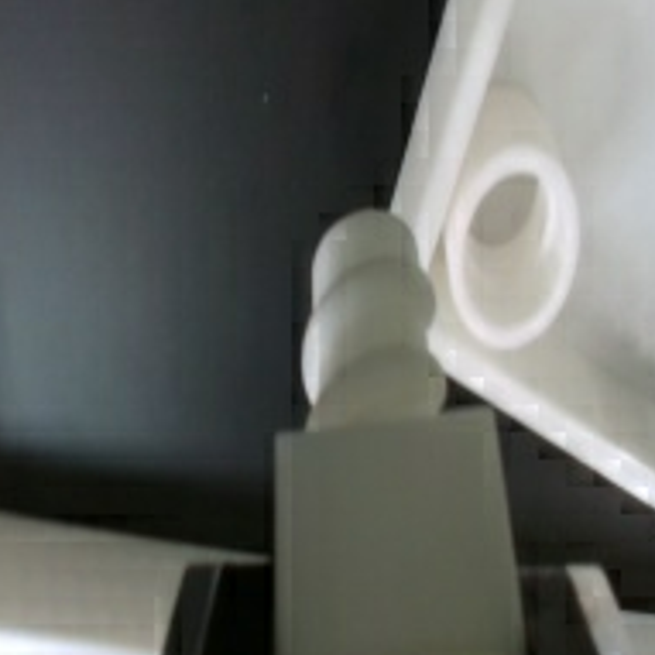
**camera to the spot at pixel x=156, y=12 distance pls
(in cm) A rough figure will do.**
16 centimetres

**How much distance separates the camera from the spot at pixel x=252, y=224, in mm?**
175 millimetres

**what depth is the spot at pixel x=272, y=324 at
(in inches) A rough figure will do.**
7 inches

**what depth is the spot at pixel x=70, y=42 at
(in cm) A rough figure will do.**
16 centimetres

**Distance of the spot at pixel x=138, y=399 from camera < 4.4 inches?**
Nope

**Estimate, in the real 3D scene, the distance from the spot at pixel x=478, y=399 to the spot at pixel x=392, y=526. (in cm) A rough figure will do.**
13 centimetres

